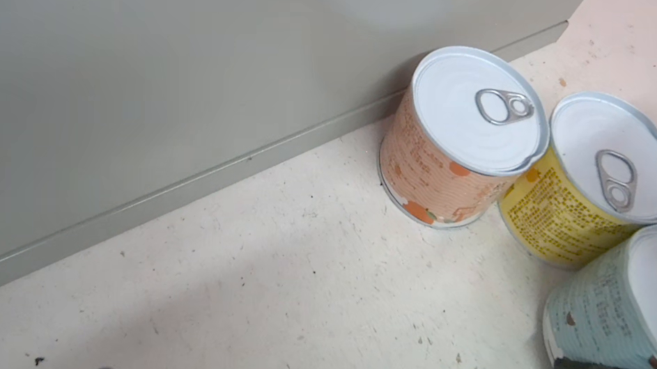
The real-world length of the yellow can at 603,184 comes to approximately 9 centimeters.
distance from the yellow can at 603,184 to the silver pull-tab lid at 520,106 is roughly 5 centimeters
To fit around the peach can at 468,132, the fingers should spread 7 centimeters.
